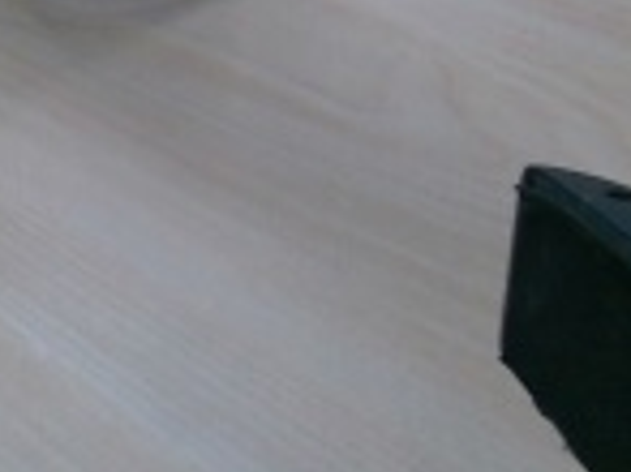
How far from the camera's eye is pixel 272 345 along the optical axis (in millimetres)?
181

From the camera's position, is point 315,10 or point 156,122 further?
point 315,10

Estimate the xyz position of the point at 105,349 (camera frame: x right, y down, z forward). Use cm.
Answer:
(-4.1, 2.2, 17.9)

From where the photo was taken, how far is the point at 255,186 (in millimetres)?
204

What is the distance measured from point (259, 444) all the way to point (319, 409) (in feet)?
0.04

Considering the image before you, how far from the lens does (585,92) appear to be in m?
0.22

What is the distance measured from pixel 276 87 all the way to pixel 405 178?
40mm

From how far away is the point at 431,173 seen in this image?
0.679 ft

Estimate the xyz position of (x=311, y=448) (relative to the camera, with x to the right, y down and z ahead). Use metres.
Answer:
(-0.002, 0.037, 0.168)

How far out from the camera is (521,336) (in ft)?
0.35

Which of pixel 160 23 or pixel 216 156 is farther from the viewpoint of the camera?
pixel 160 23

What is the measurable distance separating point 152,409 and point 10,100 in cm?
9.4

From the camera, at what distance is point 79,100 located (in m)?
0.22

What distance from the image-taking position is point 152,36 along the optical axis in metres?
0.23

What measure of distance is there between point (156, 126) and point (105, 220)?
0.097 ft

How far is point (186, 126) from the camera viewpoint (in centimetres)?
21.6

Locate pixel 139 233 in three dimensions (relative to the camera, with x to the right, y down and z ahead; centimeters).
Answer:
(-3.8, 0.0, 19.6)

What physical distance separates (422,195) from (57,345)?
8.2cm

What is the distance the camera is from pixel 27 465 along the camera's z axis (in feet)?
0.54

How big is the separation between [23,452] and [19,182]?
66mm
